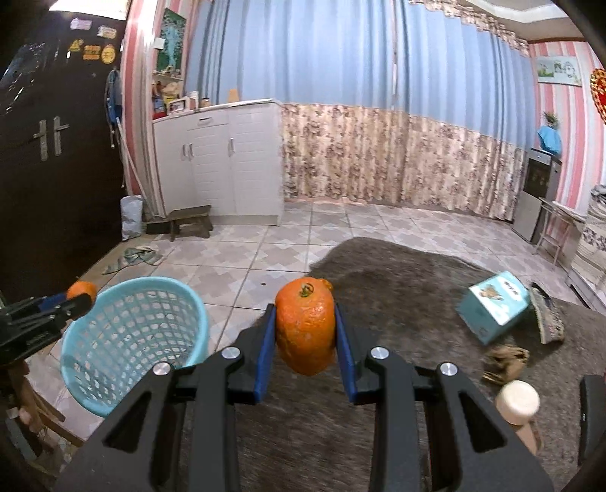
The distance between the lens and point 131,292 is 32 centimeters.
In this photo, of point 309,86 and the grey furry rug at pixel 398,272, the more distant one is point 309,86.
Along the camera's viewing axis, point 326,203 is 220 centimeters out.
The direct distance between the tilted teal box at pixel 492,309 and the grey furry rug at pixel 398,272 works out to 16 centimeters.
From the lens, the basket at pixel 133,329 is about 33 centimeters away.
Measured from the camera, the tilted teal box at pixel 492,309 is 21 centimeters away.
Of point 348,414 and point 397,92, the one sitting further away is point 397,92.
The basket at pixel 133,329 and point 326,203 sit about 203 centimeters from each other.
